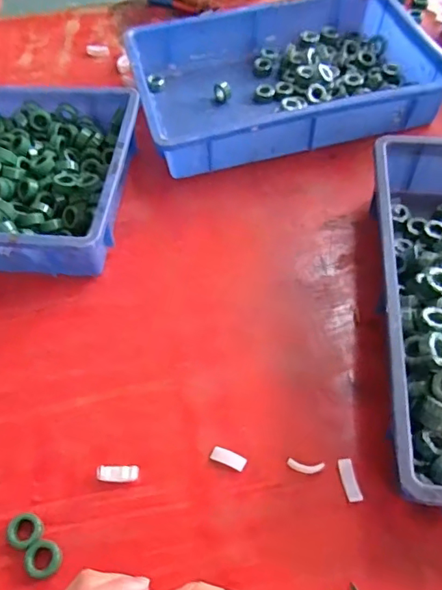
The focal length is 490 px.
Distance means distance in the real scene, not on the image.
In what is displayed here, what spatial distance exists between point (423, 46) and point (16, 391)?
744 millimetres

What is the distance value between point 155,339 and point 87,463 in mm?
156

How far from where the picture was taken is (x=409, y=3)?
95.4 centimetres

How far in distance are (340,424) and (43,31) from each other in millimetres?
889

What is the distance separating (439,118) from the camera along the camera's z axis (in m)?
0.789

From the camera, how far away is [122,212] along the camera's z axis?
0.681 meters

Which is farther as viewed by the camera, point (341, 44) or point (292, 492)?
point (341, 44)

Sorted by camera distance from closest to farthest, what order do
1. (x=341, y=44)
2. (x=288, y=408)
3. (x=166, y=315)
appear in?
(x=288, y=408), (x=166, y=315), (x=341, y=44)

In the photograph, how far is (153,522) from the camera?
1.470 feet

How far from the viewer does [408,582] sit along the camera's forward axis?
0.428 m

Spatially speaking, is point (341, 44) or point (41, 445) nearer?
point (41, 445)

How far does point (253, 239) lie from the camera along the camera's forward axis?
0.648m

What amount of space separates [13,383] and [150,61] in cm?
57.2

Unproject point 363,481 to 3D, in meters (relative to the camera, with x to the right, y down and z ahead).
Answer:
(0.136, 0.178, 0.465)

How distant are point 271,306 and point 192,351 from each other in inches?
4.27

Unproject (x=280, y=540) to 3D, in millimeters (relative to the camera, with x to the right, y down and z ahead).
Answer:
(54, 224, 440)

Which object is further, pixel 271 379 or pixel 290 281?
pixel 290 281

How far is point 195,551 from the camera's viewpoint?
43.5cm

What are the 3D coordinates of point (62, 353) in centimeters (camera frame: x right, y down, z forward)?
(-18.1, 6.7, 55.7)

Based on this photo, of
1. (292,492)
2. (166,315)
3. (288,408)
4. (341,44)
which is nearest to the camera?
(292,492)

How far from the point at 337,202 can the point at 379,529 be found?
40.8 cm

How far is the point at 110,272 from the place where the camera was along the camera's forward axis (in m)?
0.625

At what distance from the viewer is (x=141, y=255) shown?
0.639m
